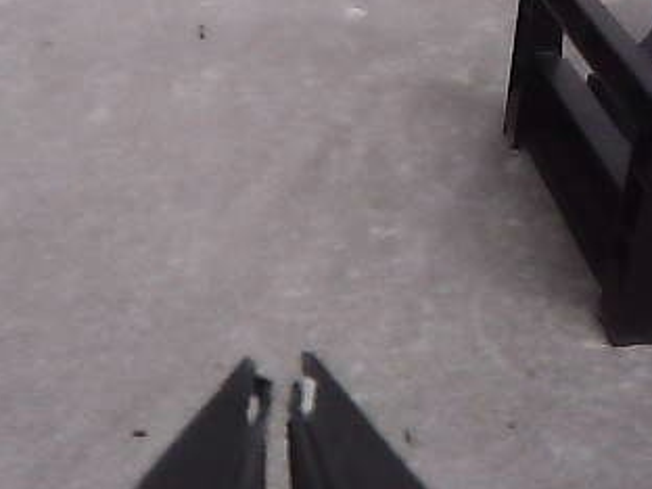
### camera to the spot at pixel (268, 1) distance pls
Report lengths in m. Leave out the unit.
0.484

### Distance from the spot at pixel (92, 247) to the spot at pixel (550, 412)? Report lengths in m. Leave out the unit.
0.160

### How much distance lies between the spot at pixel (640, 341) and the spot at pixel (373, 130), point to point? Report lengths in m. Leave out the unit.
0.140

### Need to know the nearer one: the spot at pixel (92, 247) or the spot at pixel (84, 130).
spot at pixel (92, 247)

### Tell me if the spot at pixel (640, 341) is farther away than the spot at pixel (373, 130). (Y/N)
N

